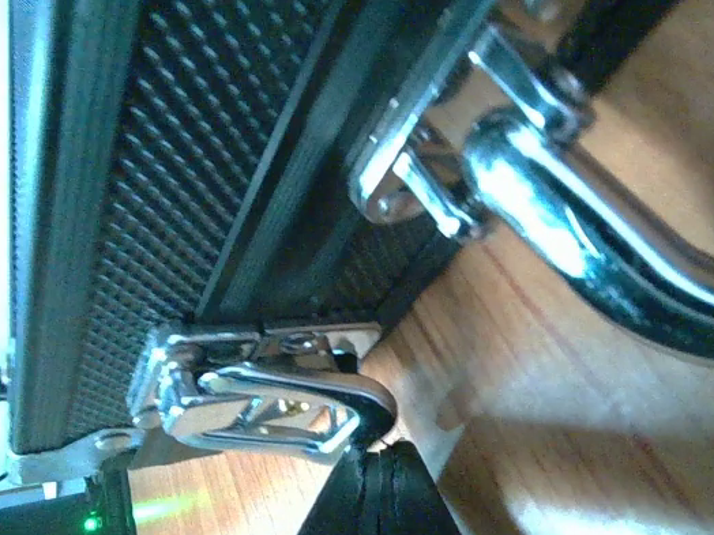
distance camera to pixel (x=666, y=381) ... 6.5 centimeters
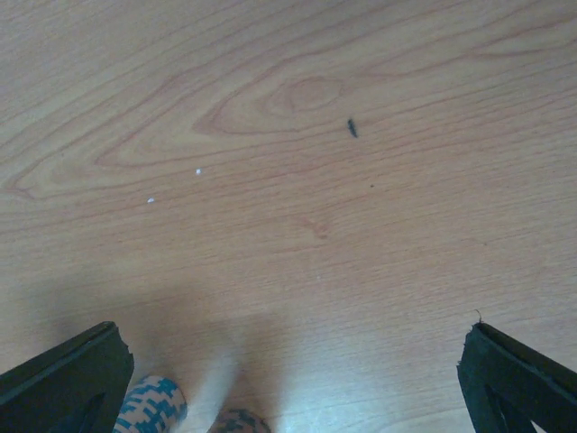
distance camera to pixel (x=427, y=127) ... 17.5 centimeters
